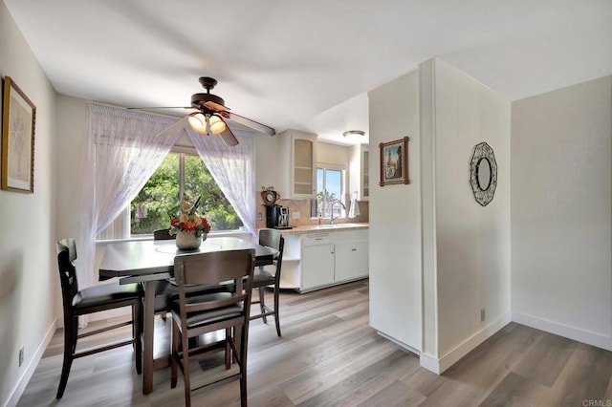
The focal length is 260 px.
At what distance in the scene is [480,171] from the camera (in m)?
2.44

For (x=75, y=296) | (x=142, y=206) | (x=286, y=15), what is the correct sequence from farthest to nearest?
(x=142, y=206) → (x=75, y=296) → (x=286, y=15)

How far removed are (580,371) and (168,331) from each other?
3466 millimetres

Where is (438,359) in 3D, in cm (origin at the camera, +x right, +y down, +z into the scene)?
(99, 116, 196)

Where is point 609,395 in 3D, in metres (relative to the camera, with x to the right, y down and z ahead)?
(1.99, 1.26, 1.72)

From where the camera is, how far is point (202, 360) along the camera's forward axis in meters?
2.12

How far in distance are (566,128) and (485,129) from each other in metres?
0.75

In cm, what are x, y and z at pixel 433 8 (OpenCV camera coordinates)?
(72, -111, 149)

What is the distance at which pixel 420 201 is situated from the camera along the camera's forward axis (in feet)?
6.86

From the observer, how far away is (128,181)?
2.95 meters

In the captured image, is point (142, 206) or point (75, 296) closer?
point (75, 296)

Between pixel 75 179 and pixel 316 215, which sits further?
pixel 316 215

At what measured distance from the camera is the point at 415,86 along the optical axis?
2.16 metres

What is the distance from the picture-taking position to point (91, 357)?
214cm

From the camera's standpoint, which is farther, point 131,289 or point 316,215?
point 316,215

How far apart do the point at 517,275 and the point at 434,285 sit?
156 centimetres

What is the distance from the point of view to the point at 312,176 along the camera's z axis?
419 centimetres

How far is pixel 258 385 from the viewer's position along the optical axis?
1825 millimetres

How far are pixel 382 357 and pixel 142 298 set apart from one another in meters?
1.95

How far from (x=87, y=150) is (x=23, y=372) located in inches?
79.0

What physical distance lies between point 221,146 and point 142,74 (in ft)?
4.42

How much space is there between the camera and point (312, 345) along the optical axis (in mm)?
2342

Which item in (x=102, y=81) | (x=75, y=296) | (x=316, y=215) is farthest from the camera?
(x=316, y=215)
